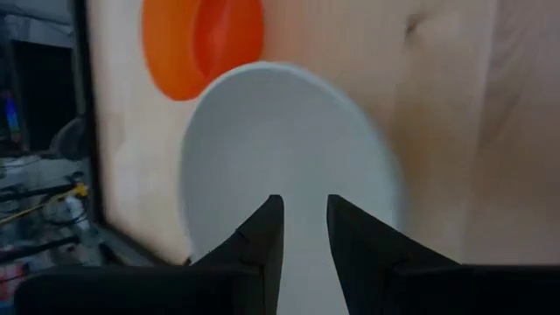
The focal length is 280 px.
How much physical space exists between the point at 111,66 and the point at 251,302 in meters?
0.46

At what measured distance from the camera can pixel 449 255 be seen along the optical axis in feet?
0.53

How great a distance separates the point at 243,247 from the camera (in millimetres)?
66

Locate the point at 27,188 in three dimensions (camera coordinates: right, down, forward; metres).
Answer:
(-2.297, 0.254, 2.527)

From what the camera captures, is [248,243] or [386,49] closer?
[248,243]

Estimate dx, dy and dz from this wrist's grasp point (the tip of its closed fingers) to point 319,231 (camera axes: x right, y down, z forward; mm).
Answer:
(18, 34, 104)

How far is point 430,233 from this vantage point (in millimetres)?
164

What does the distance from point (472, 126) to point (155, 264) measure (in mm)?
376

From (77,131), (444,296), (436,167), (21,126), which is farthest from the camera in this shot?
(21,126)

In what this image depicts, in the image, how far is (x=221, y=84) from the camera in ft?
0.52

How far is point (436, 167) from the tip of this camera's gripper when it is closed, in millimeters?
92

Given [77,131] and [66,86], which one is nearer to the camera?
[77,131]

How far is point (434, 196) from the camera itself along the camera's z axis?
161mm

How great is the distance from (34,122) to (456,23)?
2167 millimetres

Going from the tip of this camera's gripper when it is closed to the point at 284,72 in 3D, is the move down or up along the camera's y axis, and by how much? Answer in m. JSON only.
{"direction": "up", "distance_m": 0.061}

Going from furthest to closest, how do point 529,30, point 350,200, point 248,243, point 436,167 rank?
point 350,200 → point 436,167 → point 529,30 → point 248,243

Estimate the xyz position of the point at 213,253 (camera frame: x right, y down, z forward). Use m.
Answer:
(-0.015, 0.021, 0.064)

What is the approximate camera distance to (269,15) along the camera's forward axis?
0.22m

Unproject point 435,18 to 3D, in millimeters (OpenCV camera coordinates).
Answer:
(82, -75, 150)

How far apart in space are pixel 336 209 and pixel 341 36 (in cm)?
13.4

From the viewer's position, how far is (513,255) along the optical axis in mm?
142

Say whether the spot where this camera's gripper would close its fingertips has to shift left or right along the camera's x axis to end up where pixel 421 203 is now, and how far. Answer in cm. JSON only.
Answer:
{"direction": "right", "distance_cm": 7.2}

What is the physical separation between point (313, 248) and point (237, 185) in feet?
0.25

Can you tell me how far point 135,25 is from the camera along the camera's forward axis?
13.64 inches

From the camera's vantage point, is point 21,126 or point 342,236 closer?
point 342,236

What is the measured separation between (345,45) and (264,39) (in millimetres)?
71

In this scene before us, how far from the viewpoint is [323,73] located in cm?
19.5
